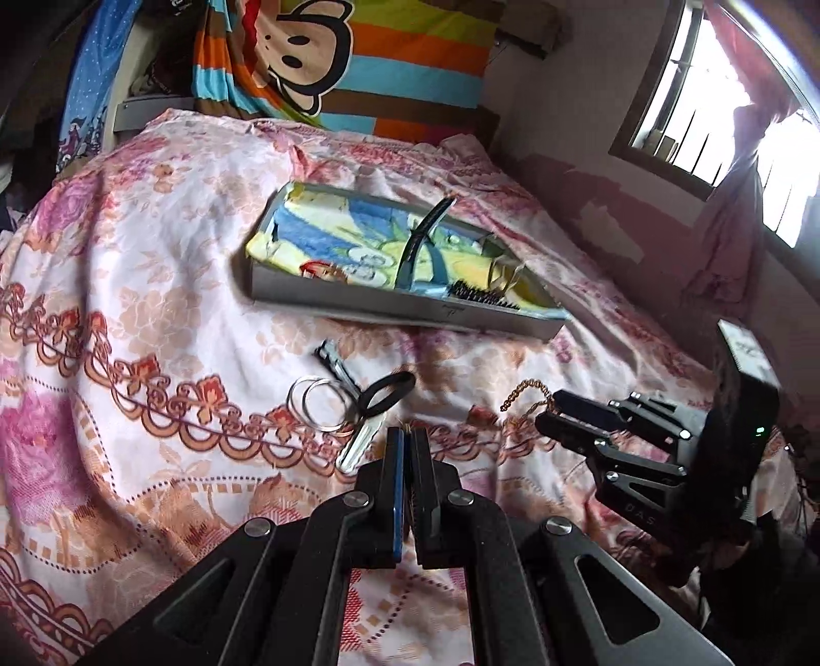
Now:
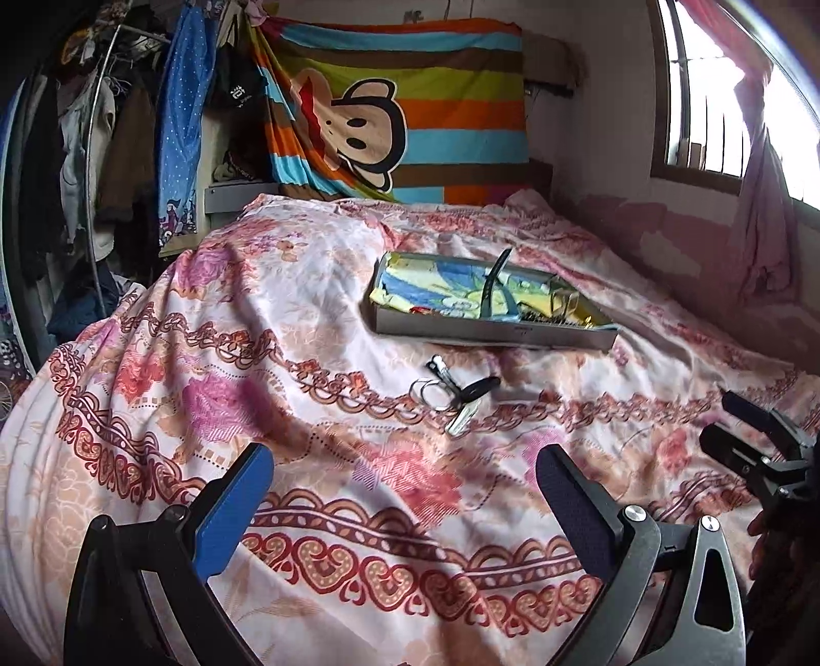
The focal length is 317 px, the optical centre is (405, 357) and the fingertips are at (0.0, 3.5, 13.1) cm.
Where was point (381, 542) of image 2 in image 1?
out of view
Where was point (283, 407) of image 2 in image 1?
[97, 469]
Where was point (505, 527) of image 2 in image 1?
[426, 662]
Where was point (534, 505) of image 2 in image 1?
[463, 623]
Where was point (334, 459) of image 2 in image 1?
[171, 570]
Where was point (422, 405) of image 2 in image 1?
[304, 426]
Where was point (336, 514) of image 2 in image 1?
out of view
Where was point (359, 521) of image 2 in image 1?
out of view
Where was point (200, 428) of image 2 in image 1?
[15, 503]
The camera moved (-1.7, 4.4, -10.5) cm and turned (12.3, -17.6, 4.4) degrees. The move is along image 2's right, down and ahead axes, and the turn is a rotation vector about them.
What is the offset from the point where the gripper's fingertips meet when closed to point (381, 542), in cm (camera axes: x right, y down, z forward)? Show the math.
In image 1: out of view, so can't triangulate
Depth by eye ≈ 13.8 cm
Right of the camera ≈ -1.2 cm
Down from the camera ≈ 9.2 cm
Offset = (right, down, depth) − fingertips = (-1.2, 9.2, 13.8) − (0.0, 3.5, 13.1) = (-1.2, 5.7, 0.7) cm
Would closing now pinch that exact spot? no
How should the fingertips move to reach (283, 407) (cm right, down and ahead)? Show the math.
In image 1: (97, 469)
Lens distortion: too large to triangulate
Depth by eye ≈ 21.0 cm
Right of the camera ≈ -8.6 cm
Down from the camera ≈ 3.5 cm
Offset = (right, down, depth) − fingertips = (-8.6, 3.5, 21.0) − (0.0, 3.5, 13.1) = (-8.6, 0.0, 7.9) cm
Would closing now pinch that exact spot? no
